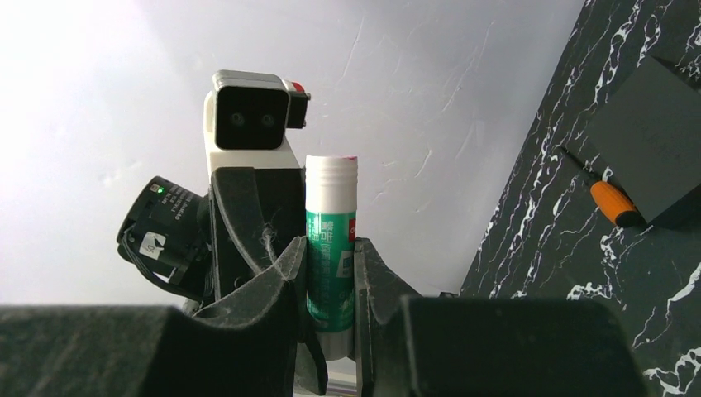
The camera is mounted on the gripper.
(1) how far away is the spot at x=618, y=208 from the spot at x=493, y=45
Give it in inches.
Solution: 14.3 inches.
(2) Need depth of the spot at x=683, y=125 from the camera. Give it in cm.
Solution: 32.3 centimeters.
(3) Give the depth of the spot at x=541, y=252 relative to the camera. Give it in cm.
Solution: 50.8 centimeters.
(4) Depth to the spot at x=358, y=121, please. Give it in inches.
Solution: 25.3 inches.
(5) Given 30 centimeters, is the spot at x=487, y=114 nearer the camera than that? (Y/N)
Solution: N.
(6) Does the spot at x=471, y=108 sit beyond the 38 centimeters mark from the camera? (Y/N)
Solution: Y.
